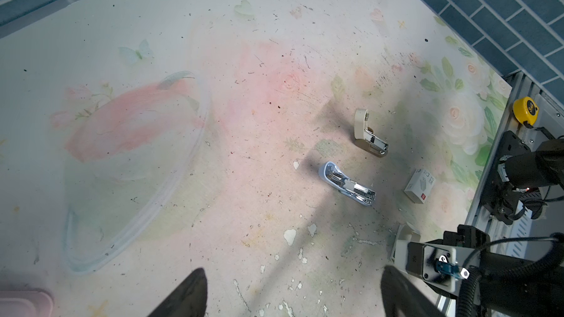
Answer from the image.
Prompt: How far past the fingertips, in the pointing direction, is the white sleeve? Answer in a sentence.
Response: The axial distance from the jaws to the white sleeve is 24.1cm.

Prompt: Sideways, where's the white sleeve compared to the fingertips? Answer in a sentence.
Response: Taken left-right from the claw, the white sleeve is located 22.6cm to the right.

